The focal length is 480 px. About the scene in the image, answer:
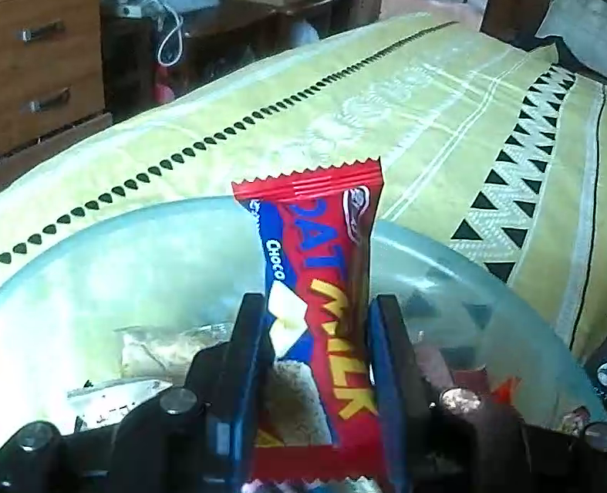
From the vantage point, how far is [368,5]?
2197 millimetres

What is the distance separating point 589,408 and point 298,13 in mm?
1622

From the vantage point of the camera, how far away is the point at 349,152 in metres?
0.602

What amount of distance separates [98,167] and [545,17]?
1.777 m

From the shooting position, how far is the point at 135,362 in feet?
0.841

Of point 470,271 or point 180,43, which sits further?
point 180,43

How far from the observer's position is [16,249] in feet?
1.297

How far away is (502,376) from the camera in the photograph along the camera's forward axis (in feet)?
0.900

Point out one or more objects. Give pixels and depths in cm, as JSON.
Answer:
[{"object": "red-and-blue oat-milk chocolate bar wrapper", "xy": [321, 278], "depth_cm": 10.9}]

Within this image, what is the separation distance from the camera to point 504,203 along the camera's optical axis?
58.1cm

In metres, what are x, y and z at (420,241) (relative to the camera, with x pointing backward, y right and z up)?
(-0.315, 0.079, 0.002)

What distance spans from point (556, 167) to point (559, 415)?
1.895 ft

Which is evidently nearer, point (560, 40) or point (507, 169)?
point (507, 169)

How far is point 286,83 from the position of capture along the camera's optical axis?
720 mm

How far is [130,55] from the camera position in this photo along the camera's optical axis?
49.91 inches

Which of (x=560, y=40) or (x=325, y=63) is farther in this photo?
(x=560, y=40)

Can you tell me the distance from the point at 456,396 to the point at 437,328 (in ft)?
0.771

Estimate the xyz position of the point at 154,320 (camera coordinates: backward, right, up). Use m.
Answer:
(-0.295, -0.096, -0.049)
